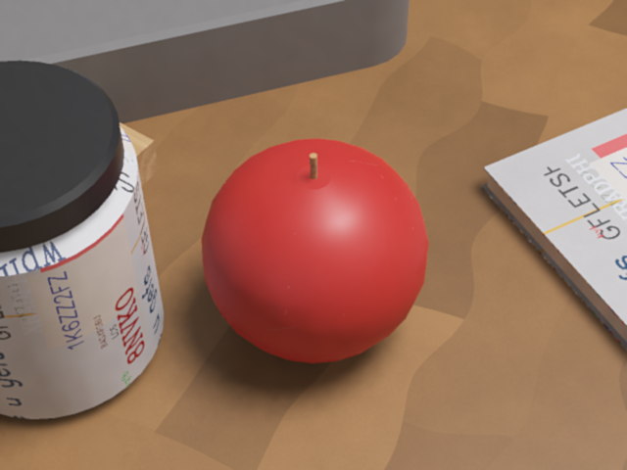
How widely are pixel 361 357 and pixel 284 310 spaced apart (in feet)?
0.196

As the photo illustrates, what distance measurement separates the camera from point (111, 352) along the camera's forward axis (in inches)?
15.80

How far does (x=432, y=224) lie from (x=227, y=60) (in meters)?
0.120

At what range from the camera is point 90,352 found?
15.49 inches

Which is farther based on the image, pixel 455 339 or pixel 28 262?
pixel 455 339

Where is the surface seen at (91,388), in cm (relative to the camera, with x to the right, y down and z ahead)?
(-7.8, 5.4, 40.7)

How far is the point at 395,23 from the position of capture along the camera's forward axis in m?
0.535

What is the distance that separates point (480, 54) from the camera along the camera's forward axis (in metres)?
0.552

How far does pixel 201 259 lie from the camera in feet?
1.536

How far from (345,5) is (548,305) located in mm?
164

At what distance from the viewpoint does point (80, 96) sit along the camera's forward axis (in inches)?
14.82

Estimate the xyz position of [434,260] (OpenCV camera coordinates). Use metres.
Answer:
(0.049, 0.010, 0.467)

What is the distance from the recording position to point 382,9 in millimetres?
524

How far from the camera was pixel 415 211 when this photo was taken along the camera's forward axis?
1.335ft

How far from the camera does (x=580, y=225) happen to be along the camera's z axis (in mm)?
462

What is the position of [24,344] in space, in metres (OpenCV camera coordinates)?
(-0.095, 0.036, 0.379)

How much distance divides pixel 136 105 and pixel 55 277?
17.3 centimetres

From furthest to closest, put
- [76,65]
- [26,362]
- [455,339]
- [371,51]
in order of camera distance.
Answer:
[371,51] → [76,65] → [455,339] → [26,362]

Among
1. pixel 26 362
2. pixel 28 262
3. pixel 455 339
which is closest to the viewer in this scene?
pixel 28 262

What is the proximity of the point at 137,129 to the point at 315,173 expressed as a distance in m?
0.154

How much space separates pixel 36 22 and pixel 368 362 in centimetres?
25.6

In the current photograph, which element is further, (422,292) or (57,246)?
(422,292)

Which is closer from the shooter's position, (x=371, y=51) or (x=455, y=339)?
(x=455, y=339)
